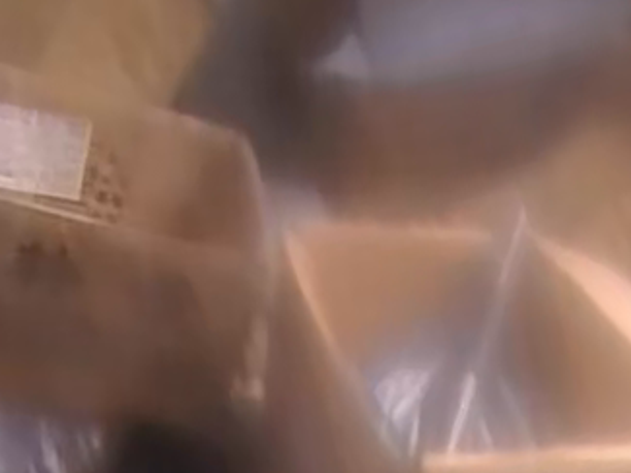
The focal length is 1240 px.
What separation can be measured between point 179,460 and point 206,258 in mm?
153

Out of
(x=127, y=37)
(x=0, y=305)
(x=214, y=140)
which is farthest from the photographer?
(x=127, y=37)

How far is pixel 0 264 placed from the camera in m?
0.756

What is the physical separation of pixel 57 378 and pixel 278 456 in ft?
0.525

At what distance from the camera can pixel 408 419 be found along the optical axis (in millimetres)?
839

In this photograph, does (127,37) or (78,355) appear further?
(127,37)

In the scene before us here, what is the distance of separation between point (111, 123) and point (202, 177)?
0.282 ft

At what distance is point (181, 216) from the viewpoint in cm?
101.7

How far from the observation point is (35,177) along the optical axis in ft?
3.264

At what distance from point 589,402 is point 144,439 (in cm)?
32.9

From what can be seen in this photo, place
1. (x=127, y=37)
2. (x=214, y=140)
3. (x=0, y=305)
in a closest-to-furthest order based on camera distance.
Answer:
(x=0, y=305)
(x=214, y=140)
(x=127, y=37)

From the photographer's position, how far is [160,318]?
0.797 meters

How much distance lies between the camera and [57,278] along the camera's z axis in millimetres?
772

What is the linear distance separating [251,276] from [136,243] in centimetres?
7.6

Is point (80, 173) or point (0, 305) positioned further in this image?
point (80, 173)

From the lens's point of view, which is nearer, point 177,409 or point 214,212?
point 177,409

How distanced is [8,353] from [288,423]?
190 millimetres

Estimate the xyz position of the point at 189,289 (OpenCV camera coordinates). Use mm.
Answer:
(-80, 34, 789)

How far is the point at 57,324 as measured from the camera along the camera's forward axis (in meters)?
0.781

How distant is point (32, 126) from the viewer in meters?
0.966

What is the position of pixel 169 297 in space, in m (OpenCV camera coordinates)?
(-0.093, 0.039, 0.790)

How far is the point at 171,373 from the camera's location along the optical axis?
812mm

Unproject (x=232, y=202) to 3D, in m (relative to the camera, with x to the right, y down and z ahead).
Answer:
(-0.067, -0.027, 0.999)
